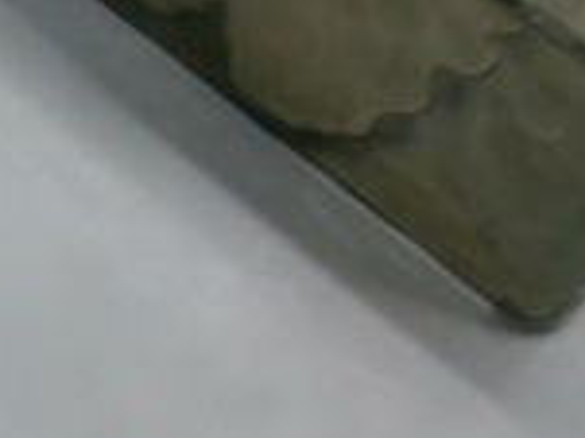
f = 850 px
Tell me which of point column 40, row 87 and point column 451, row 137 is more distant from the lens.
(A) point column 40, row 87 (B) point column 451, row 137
A
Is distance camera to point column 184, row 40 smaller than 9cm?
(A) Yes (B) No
B
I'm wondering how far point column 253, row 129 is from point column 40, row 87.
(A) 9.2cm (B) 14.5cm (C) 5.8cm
C
